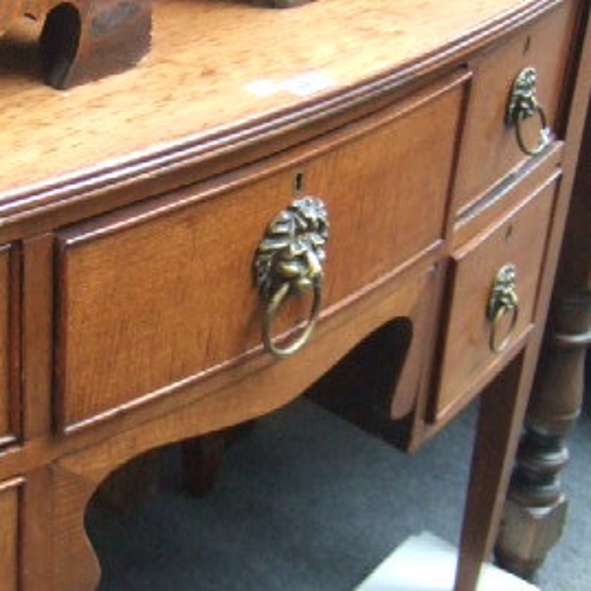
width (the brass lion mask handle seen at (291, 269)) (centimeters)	5.3
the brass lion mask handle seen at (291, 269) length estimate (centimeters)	13.0
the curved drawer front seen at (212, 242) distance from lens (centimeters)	179.5
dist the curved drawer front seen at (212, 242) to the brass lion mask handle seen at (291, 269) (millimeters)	78
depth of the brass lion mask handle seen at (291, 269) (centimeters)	183.5
